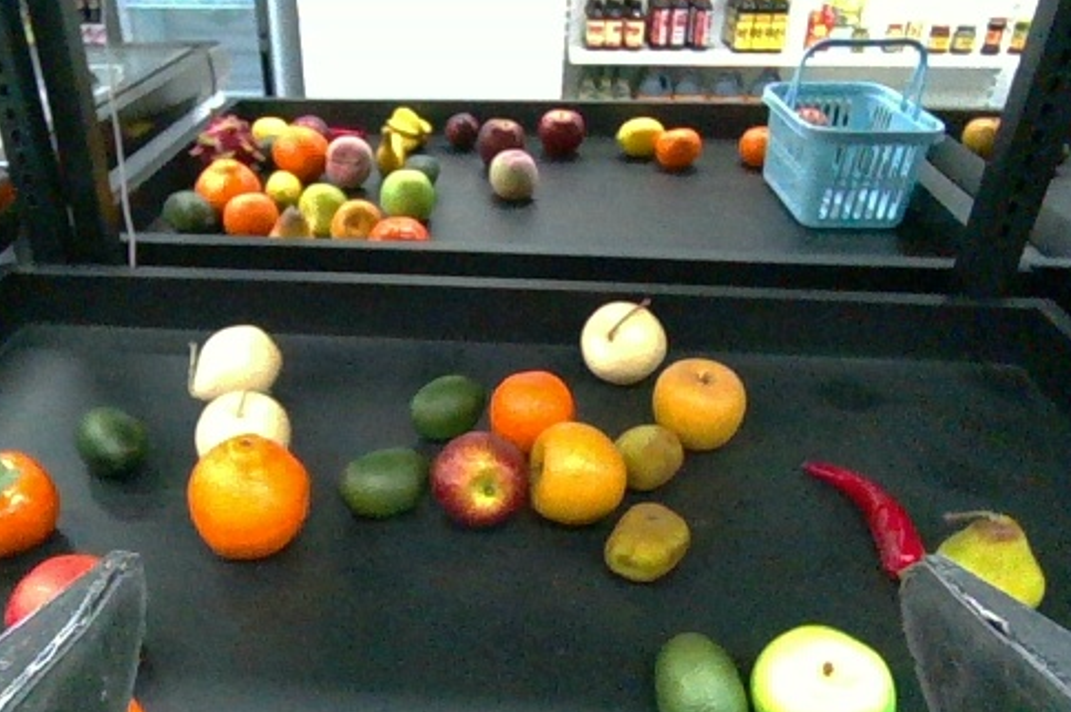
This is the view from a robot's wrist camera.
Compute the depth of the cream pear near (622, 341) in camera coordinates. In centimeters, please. 98.2 cm
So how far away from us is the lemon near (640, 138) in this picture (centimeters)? 184.0 cm
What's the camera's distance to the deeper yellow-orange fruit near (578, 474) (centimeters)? 74.8 cm
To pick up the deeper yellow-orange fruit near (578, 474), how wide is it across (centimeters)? 8.4 cm
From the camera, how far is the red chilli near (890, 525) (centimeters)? 74.6 cm
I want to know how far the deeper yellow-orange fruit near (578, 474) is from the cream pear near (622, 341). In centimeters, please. 27.8 cm
